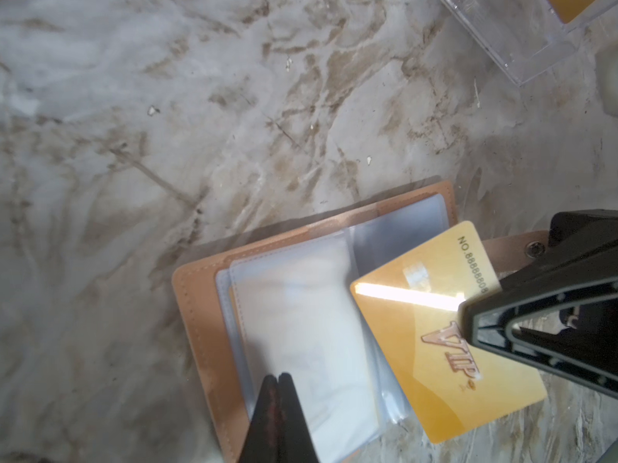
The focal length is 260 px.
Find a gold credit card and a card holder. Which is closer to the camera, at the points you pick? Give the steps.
Gold credit card: at (432, 372), depth ~ 11.9 cm
Card holder: at (205, 320), depth ~ 9.7 cm
Comparison: 9.7 < 11.9
Closer: card holder
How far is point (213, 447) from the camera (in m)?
0.101
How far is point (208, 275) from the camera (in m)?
0.098
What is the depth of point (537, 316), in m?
0.102
